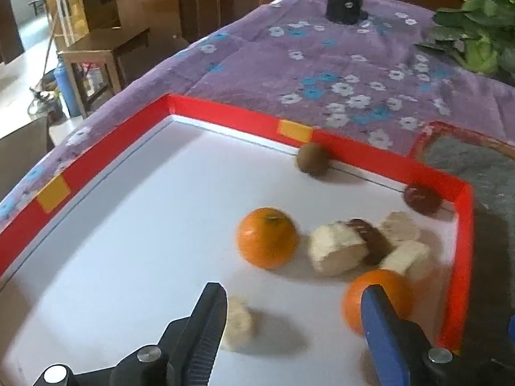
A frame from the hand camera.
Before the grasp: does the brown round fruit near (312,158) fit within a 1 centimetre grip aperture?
No.

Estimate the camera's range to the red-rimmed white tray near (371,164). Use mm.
Its depth is about 229 millimetres.

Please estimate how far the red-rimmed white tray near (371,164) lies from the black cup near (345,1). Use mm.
It comes to 369 millimetres.

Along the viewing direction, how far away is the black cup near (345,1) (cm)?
Around 44.0 centimetres.

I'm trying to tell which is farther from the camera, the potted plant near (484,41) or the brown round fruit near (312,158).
The potted plant is farther.

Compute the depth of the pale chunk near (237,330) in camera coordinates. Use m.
Estimated at 0.138 metres.

